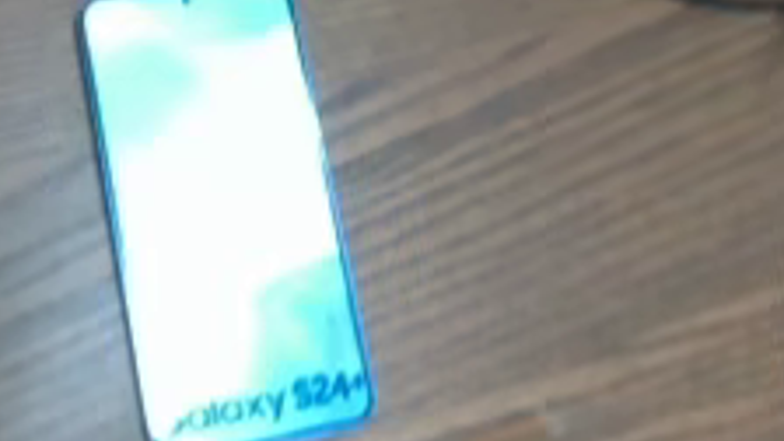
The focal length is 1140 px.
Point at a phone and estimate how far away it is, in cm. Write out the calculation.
Pixel: (239, 306)
Endpoints: (112, 236), (333, 199)
Span in pixels = √((333 − 112)² + (236 − 199)²) = 224 px
Physical span ≈ 7.6 cm
Distance from the camera = focal length × physical span / span in pixels = 1140 × 7.6 / 224 = 38.7 cm
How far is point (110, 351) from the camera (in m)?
0.372
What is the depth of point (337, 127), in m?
0.409
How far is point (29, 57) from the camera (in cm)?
38.7
